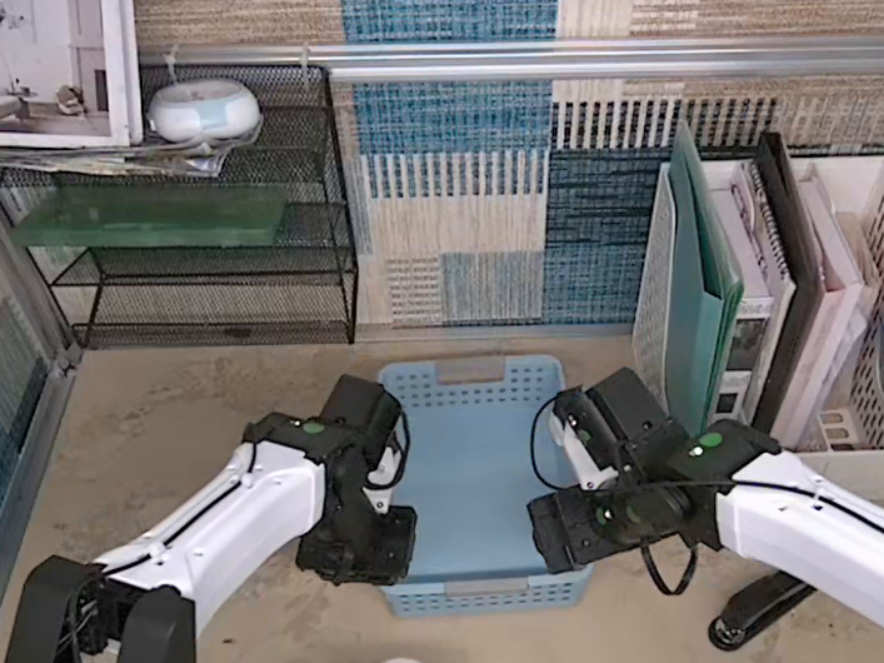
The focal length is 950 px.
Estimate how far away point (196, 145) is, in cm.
80.1
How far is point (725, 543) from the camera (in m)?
0.635
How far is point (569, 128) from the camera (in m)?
1.050
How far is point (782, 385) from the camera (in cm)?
94.1
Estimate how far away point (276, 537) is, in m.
0.628
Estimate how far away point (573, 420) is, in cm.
72.7
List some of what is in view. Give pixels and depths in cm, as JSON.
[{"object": "white file organizer box", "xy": [837, 294], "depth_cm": 83.9}, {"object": "black wire shelf", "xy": [234, 224], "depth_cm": 96.3}, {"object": "black binder in organizer", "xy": [778, 167], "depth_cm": 93.9}, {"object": "white round device", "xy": [188, 109], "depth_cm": 88.4}, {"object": "green folder", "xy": [704, 293], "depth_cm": 83.1}, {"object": "pink book in organizer", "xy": [825, 378], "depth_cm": 99.3}]
